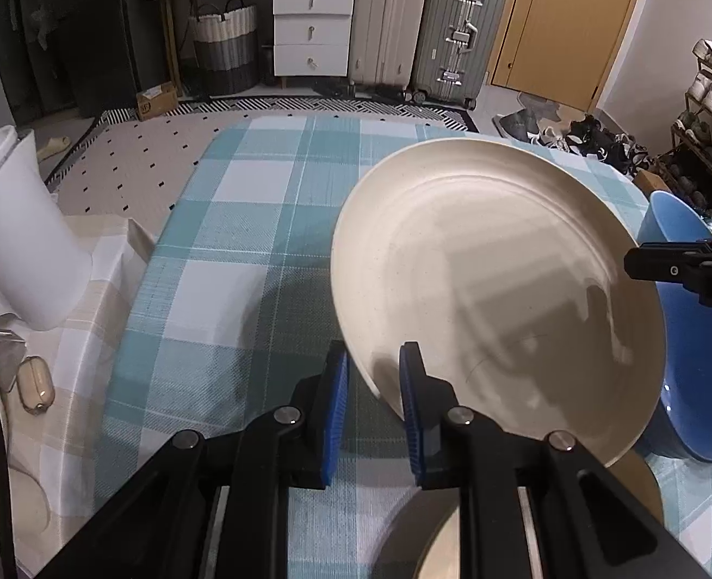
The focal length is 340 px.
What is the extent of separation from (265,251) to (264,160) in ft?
0.435

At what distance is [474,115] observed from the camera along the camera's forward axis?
1.357m

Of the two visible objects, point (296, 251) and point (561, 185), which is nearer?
point (561, 185)

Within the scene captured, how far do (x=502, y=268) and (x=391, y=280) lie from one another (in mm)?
68

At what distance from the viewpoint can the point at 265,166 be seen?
0.337 metres

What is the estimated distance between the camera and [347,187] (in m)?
0.325

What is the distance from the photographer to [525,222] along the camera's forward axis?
18.6 cm

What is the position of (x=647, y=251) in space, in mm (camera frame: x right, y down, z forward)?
(172, -18, 141)

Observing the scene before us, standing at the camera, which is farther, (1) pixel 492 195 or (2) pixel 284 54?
(2) pixel 284 54

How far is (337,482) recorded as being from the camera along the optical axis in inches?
7.04

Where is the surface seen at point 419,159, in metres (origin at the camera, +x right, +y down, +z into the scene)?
(0.036, -0.074, 0.178)

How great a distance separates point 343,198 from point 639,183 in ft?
4.933

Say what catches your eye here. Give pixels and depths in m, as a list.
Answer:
- worktop (252, 227): 0.287 m

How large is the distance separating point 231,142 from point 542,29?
2.060 metres

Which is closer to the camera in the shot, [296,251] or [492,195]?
[492,195]

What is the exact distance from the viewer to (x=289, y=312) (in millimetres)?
243

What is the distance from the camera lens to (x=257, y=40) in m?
1.186

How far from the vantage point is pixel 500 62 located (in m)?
1.538
